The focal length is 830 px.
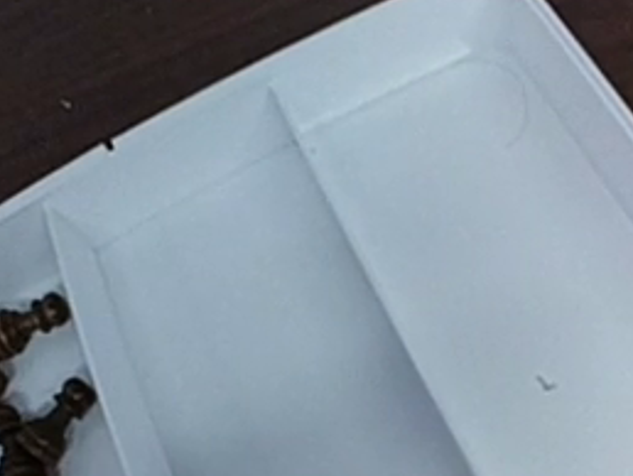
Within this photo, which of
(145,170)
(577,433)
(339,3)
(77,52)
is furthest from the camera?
(77,52)

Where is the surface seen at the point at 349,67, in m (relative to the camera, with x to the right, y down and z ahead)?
(0.010, -0.054, 0.260)

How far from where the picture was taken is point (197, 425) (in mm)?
241

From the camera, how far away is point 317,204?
0.868 ft

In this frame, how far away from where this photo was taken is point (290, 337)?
0.808 ft

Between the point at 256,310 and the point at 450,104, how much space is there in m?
0.09

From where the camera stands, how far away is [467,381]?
0.23 meters

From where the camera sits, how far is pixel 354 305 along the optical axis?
9.67 inches

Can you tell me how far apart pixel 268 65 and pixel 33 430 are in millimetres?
131

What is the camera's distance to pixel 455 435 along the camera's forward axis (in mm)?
220

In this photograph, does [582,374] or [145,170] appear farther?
[145,170]

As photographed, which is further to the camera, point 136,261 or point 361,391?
point 136,261

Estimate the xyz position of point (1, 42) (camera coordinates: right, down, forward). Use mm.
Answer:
(-143, -88, 350)

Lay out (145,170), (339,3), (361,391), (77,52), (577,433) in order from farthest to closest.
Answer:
(77,52) > (339,3) > (145,170) > (361,391) > (577,433)

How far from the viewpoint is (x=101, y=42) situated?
0.33 metres

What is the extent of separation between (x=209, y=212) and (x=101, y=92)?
8.2cm

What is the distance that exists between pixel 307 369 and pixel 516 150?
9.4cm

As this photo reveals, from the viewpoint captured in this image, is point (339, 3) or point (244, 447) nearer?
point (244, 447)

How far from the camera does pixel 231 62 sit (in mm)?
306

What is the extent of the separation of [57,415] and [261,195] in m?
0.10

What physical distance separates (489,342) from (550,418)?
2.8cm

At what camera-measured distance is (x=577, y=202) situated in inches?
9.53

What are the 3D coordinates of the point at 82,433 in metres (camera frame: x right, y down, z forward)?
(-0.075, 0.059, 0.249)
